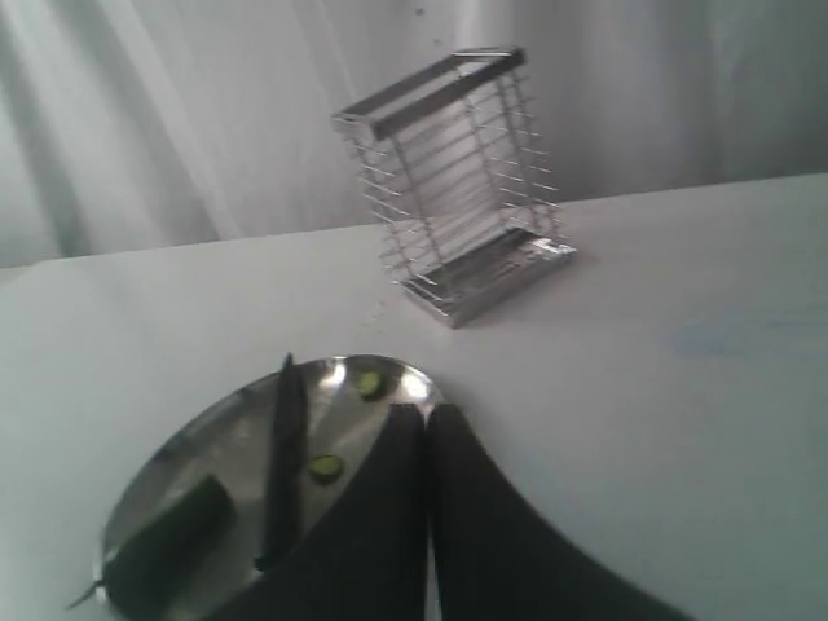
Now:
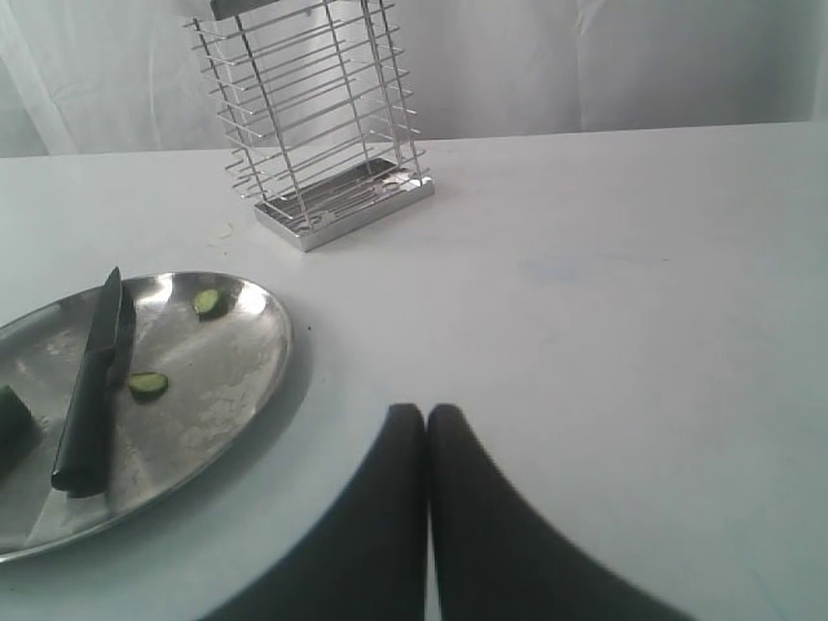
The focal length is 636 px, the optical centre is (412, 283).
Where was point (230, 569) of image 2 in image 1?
out of view
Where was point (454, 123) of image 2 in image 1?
[588, 180]
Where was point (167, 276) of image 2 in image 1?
[333, 359]
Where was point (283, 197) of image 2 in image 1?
[429, 274]
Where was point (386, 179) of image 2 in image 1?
[525, 248]
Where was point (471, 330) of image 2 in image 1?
[626, 412]
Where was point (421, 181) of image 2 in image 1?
[559, 249]
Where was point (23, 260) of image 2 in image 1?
[210, 343]
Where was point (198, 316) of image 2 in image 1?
[363, 398]
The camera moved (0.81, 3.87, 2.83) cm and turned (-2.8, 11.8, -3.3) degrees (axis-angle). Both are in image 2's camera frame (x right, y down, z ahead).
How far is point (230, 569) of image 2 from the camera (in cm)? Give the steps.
Match in image 1: out of view, so can't triangulate
Depth by eye ≈ 30.1 cm
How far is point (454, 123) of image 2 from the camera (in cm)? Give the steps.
Match in image 1: (588, 180)
Lens distortion: small
With the camera's turn undone = (588, 180) rotated by (2.8, -11.8, 3.3) degrees = (460, 158)
Shift in y = 158 - 123 = 35 px
Pixels from centre = 158 - 283 = -125 px
Depth = (focal length · move down - pixels from centre · move ahead) / shift = (636 · 3.87 - (-125) · 2.83) / 35 = (2461.32 - (-353.75)) / 35 = 2815.07 / 35 = 80.4 cm
